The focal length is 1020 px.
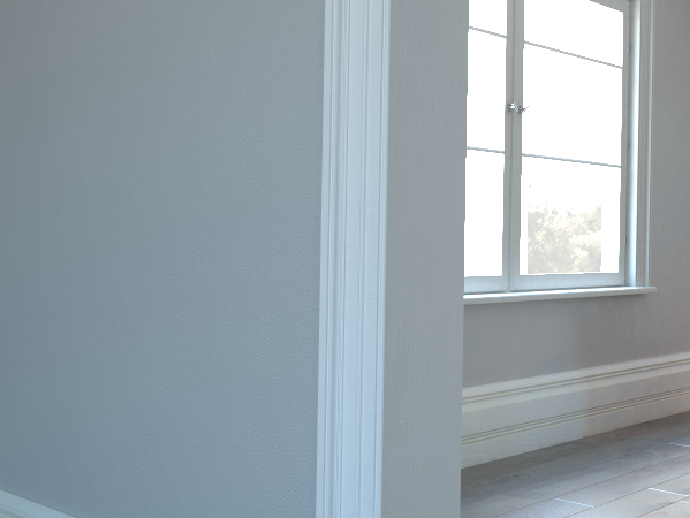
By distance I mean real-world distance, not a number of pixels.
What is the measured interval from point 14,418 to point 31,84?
87 cm

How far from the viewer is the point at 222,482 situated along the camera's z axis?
2.12m

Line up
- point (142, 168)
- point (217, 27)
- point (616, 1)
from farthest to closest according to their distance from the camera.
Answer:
point (616, 1) > point (142, 168) > point (217, 27)

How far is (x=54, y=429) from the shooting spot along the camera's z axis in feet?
8.46

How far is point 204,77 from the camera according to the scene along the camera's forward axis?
2158mm

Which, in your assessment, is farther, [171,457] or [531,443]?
[531,443]

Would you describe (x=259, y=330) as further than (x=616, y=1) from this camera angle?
No

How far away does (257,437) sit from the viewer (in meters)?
2.04

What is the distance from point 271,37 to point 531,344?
333cm

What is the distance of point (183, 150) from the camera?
2209 mm

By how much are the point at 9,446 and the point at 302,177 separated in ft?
4.26

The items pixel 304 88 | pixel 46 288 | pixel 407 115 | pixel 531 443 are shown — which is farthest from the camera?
pixel 531 443

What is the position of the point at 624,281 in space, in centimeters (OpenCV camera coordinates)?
(160, 13, 580)

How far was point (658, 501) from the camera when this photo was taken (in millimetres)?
4065

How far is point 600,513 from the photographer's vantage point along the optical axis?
12.7ft

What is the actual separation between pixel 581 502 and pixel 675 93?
3.03 meters

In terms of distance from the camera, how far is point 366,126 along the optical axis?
181cm

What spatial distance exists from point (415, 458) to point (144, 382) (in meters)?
0.74

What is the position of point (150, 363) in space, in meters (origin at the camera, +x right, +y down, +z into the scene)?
(-0.43, 0.23, 2.30)

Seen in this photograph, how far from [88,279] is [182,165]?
45cm

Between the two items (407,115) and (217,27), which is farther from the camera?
(217,27)

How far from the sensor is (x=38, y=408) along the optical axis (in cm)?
263

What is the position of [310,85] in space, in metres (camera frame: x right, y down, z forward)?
(-0.07, -0.33, 1.93)
